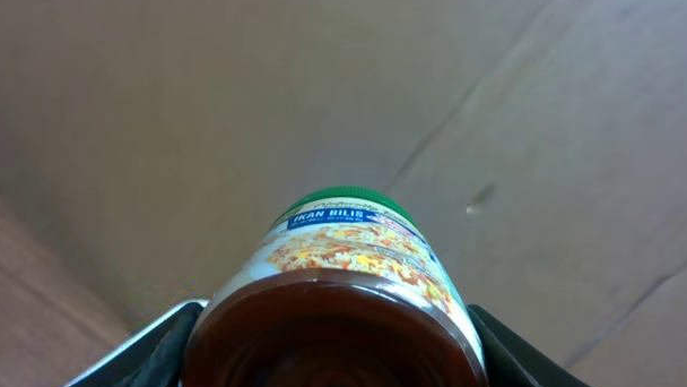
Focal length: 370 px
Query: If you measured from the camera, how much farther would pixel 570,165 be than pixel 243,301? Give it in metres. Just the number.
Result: 0.127
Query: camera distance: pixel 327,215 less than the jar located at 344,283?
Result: no
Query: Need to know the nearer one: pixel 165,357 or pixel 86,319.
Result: pixel 165,357
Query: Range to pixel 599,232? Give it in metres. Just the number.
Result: 0.195
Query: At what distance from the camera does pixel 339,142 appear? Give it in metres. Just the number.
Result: 0.224
